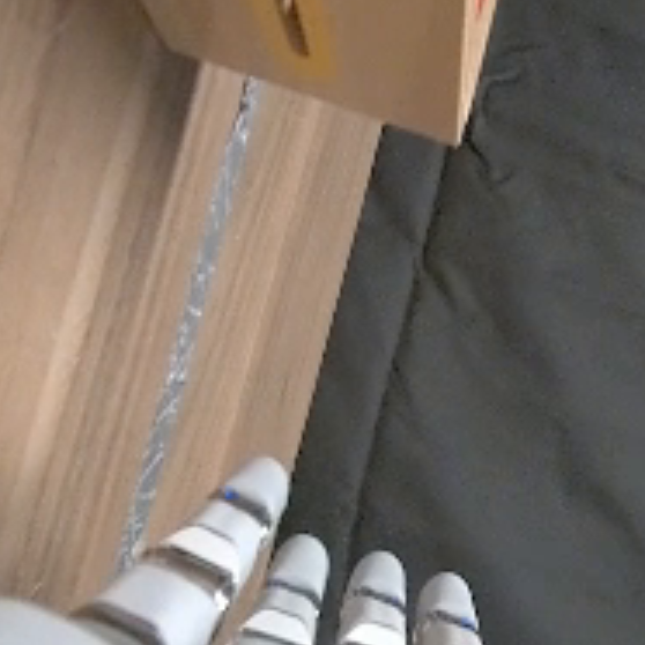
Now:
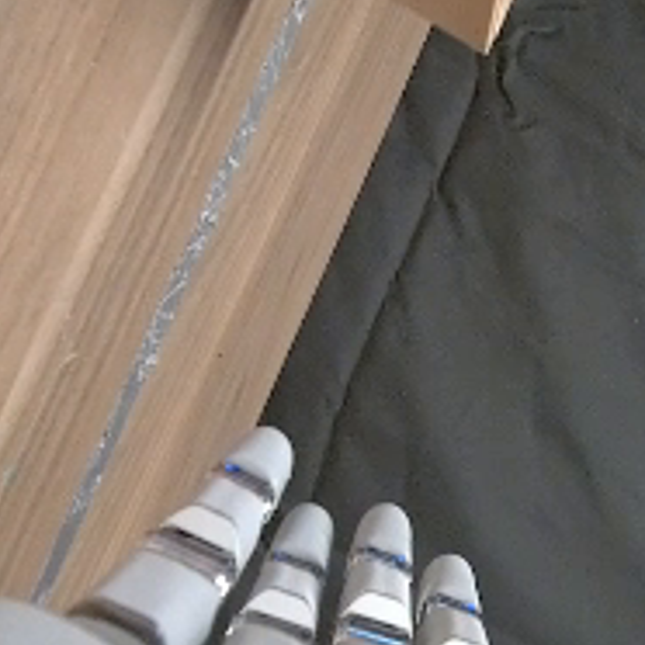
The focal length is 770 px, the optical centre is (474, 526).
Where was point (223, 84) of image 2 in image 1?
[166, 236]
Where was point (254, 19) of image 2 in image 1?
[190, 158]
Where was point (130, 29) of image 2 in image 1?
[33, 218]
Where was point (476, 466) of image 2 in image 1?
[509, 545]
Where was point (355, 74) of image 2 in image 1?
[316, 174]
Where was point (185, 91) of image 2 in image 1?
[120, 260]
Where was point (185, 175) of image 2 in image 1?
[138, 346]
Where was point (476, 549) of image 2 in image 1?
[524, 634]
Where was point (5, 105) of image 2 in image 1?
out of view
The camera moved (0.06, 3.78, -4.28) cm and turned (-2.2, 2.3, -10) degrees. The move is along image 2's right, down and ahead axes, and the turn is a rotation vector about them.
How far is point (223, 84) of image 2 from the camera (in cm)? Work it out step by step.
In image 1: (166, 236)
Lens distortion: small, but non-square pixels can throw off triangulation
Depth by eye: about 28.1 cm
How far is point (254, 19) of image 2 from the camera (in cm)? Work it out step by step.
In image 1: (190, 158)
Lens distortion: small, but non-square pixels can throw off triangulation
Depth by eye: about 28.1 cm
